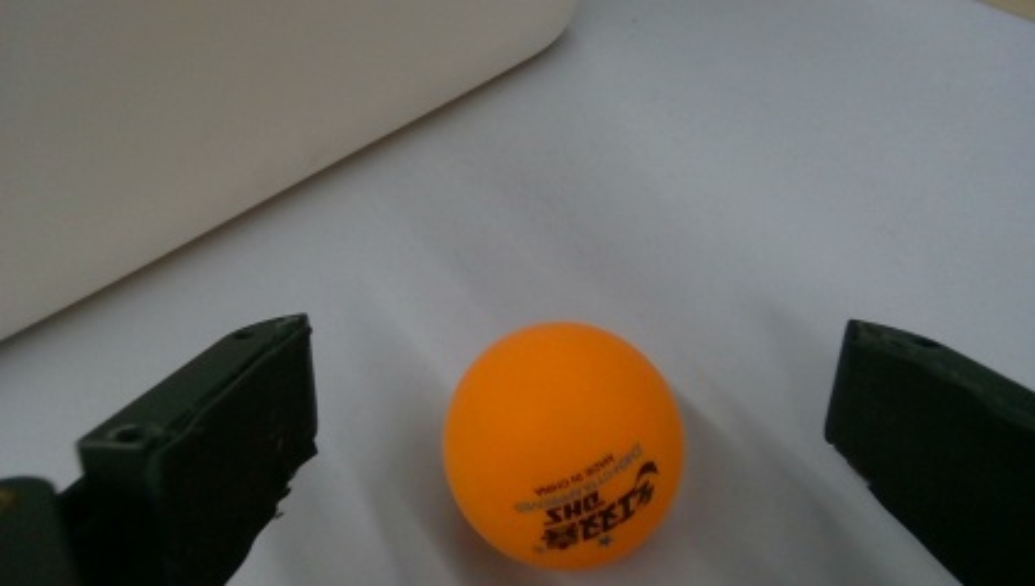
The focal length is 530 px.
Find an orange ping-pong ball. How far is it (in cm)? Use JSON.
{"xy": [562, 443], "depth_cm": 7.4}
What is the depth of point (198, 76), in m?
0.110
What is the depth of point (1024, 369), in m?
0.114
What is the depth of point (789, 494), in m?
0.103
